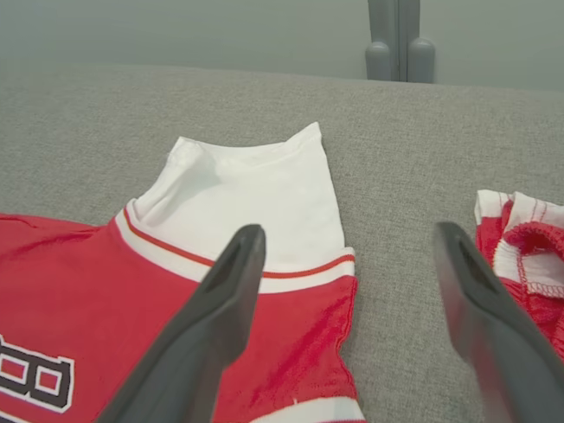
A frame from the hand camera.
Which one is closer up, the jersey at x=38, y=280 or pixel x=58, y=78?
The jersey at x=38, y=280 is closer to the camera.
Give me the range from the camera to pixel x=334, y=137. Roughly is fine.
Estimated at 30 centimeters.
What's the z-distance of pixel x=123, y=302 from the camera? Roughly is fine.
Maybe 24 centimeters.
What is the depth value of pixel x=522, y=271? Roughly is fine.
Depth: 19 centimeters.
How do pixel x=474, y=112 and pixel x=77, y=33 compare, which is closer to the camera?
Pixel x=474, y=112, by the look of it.
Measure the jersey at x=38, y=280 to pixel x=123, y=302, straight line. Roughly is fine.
About 6 centimeters apart.
